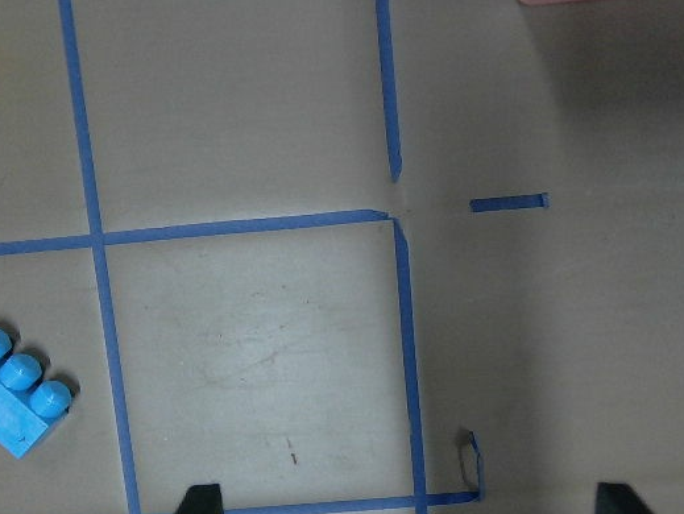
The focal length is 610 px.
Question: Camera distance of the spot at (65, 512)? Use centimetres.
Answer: approximately 52.0 cm

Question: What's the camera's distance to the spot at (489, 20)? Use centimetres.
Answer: approximately 45.8 cm

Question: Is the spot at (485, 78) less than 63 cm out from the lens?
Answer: yes

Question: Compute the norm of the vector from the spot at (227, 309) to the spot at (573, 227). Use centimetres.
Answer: approximately 28.2 cm

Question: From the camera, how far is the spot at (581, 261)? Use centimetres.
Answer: approximately 47.3 cm

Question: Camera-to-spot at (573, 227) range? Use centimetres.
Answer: approximately 47.0 cm

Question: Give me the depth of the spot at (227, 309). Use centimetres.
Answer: approximately 49.3 cm

